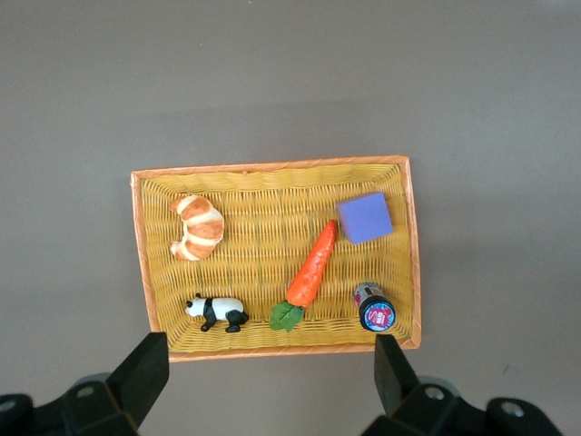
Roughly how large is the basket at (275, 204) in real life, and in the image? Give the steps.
Actual size ≈ 39.7 cm
Opposite edges: (141, 267), (417, 250)
Size in pixels = √((417 − 141)² + (267 − 250)²) = 277 px
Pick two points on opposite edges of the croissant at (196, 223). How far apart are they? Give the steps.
Actual size ≈ 9.6 cm
Opposite edges: (196, 195), (197, 260)
Size in pixels = √((197 − 196)² + (260 − 195)²) = 65 px
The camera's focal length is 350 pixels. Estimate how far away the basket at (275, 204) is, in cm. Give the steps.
Distance from the camera = focal length × actual size ÷ size in pixels = 350 × 39.7 ÷ 277 = 50.2 cm
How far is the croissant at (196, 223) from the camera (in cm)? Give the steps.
Distance from the camera = focal length × actual size ÷ size in pixels = 350 × 9.6 ÷ 65 = 51.7 cm
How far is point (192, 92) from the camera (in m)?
0.544
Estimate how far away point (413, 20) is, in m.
0.535
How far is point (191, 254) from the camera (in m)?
0.524
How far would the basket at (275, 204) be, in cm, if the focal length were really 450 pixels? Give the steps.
Distance from the camera = focal length × actual size ÷ size in pixels = 450 × 39.7 ÷ 277 = 64.5 cm
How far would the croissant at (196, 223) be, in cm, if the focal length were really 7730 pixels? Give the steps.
Distance from the camera = focal length × actual size ÷ size in pixels = 7730 × 9.6 ÷ 65 = 1141.7 cm
